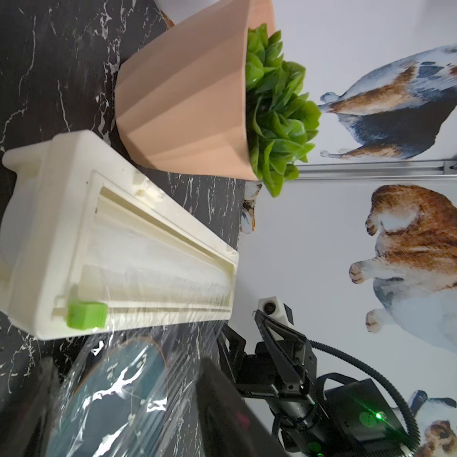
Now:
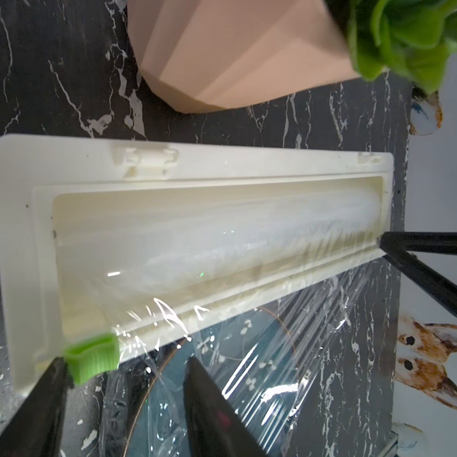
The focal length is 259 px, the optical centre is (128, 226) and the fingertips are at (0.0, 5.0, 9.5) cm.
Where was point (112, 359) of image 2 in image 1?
[100, 321]
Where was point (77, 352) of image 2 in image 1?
[84, 304]
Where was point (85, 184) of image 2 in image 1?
[117, 187]
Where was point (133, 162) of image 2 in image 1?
[144, 187]
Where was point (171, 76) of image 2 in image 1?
[139, 135]
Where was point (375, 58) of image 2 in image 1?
[261, 171]
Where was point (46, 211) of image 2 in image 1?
[96, 192]
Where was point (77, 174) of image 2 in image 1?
[115, 178]
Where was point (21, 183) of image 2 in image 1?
[88, 165]
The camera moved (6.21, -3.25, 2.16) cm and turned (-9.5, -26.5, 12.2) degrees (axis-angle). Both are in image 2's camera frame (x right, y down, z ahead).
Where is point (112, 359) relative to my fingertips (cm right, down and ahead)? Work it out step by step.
Same point in image 1: (100, 321)
Lens distortion: small
Corrected for the turn = (100, 321) rotated by (9.5, 26.5, -12.2) degrees = (239, 270)
Shift in x = 239 - 112 = 127 px
Pixels from centre = 239 - 128 = 111 px
Depth = (focal length * move right - pixels from centre * move ahead) / shift = (259 * 6.21 - 111 * 2.16) / 127 = (1608.39 - 239.76) / 127 = 1368.63 / 127 = 10.8 cm
Right of the camera ~ -0.6 cm
Down from the camera ~ 5.2 cm
Offset = (right, down, depth) - fingertips = (-0.6, 5.2, 10.8) - (0.0, 5.0, 9.5) = (-0.6, 0.2, 1.3) cm
If I closed now, would that point be between the fingertips? maybe
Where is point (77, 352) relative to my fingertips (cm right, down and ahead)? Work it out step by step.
Same point in image 1: (84, 304)
Lens distortion: small
Corrected for the turn = (84, 304) rotated by (9.5, 26.5, -12.2) degrees = (219, 255)
Shift in x = 219 - 77 = 142 px
Pixels from centre = 219 - 128 = 91 px
Depth = (focal length * move right - pixels from centre * move ahead) / shift = (259 * 6.21 - 91 * 2.16) / 142 = (1608.39 - 196.56) / 142 = 1411.83 / 142 = 9.9 cm
Right of the camera ~ -1.9 cm
Down from the camera ~ 4.6 cm
Offset = (right, down, depth) - fingertips = (-1.9, 4.6, 9.9) - (0.0, 5.0, 9.5) = (-1.9, -0.4, 0.4) cm
If I closed now, would that point be between the fingertips? maybe
